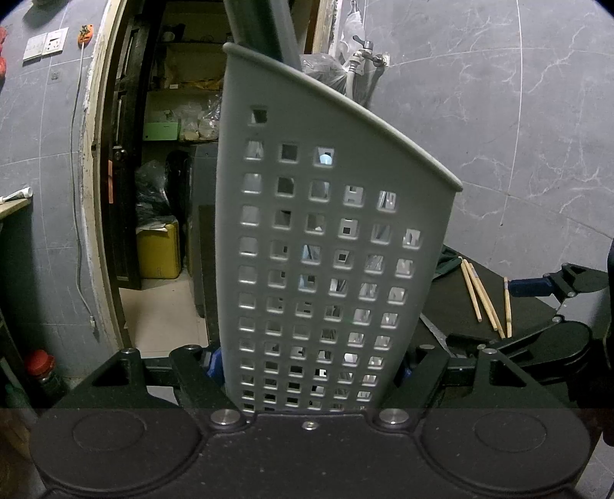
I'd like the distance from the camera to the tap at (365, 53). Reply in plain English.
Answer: Roughly 65.0 centimetres from the viewpoint.
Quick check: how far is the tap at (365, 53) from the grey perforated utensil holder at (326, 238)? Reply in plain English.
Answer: Just about 85.4 centimetres.
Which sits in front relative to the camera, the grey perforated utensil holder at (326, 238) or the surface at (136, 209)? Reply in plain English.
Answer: The grey perforated utensil holder at (326, 238) sits closer.
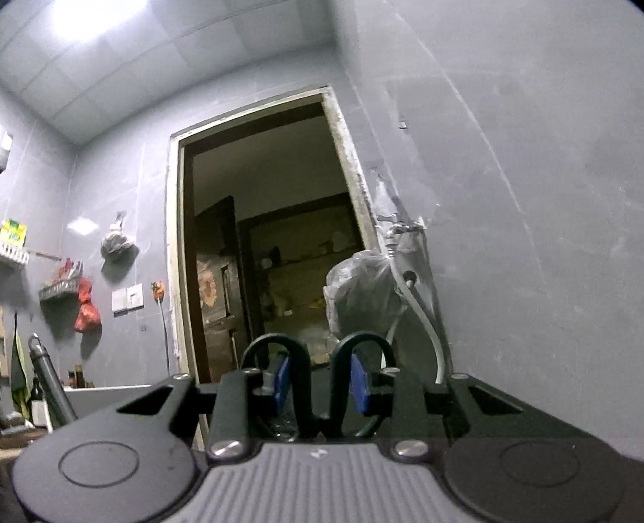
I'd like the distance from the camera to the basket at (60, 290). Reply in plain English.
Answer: Roughly 101.9 centimetres from the viewpoint.
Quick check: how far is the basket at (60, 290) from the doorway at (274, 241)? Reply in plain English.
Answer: Just about 164.4 centimetres.
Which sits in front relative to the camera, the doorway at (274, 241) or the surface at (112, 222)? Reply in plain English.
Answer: The surface at (112, 222) sits closer.
